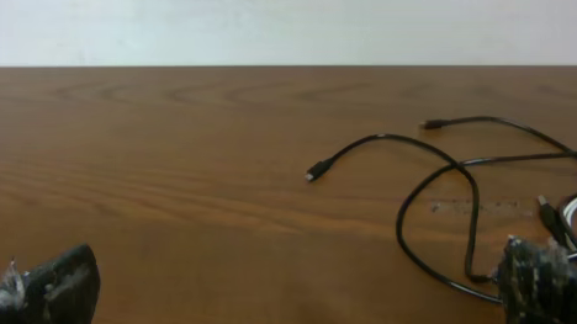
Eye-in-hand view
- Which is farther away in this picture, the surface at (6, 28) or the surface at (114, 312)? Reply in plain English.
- That would be the surface at (6, 28).
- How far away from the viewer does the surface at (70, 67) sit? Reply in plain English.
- I'd estimate 71.0 centimeters.
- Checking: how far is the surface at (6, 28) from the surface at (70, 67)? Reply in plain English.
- Roughly 12.4 centimeters in a straight line.
